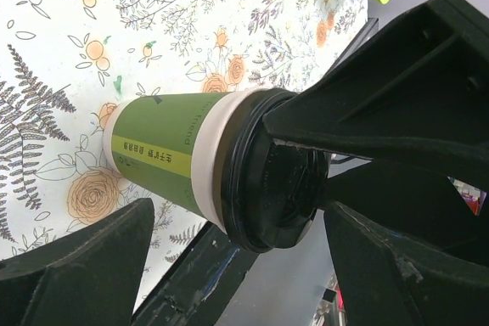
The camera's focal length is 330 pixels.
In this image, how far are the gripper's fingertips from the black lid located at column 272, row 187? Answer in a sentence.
The gap between the jaw tips and the black lid located at column 272, row 187 is about 2.2 centimetres.
